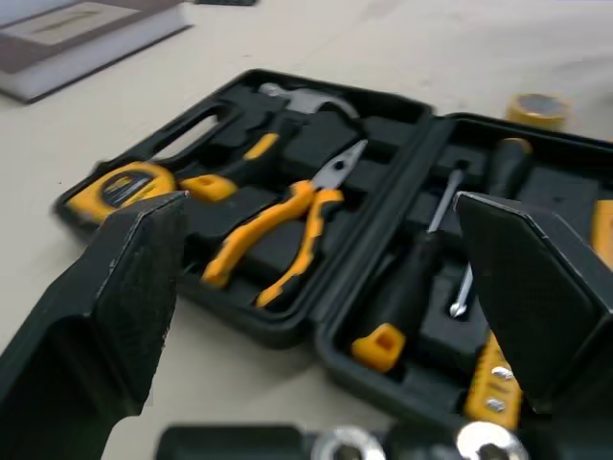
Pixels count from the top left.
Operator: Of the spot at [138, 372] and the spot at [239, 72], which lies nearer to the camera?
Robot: the spot at [138, 372]
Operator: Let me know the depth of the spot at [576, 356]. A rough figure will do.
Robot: 61 mm
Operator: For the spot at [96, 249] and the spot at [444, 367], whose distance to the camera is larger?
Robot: the spot at [444, 367]
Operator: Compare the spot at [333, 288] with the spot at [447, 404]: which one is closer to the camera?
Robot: the spot at [447, 404]
